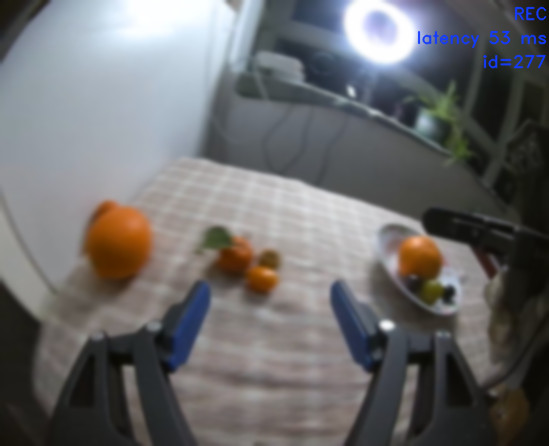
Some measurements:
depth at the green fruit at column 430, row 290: 19.5 cm
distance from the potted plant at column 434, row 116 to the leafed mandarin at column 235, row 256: 85.5 cm
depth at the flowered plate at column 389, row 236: 29.5 cm
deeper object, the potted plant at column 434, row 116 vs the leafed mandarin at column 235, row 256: the potted plant
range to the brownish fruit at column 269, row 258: 21.6 cm
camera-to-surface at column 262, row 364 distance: 14.4 cm
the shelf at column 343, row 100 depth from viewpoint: 52.3 cm
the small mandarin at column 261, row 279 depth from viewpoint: 19.5 cm
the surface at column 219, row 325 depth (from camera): 16.4 cm
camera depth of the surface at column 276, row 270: 22.6 cm
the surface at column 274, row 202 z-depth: 33.1 cm
